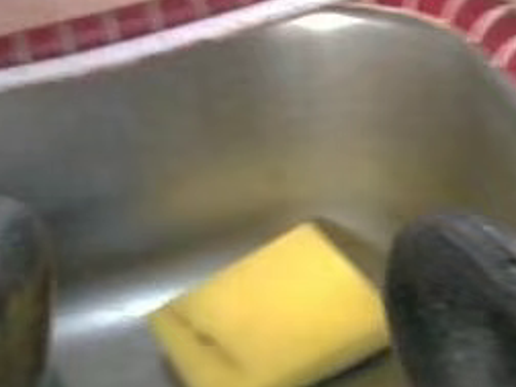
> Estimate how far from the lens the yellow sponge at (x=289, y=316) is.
36.8 centimetres
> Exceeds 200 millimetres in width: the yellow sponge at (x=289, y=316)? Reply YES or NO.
NO
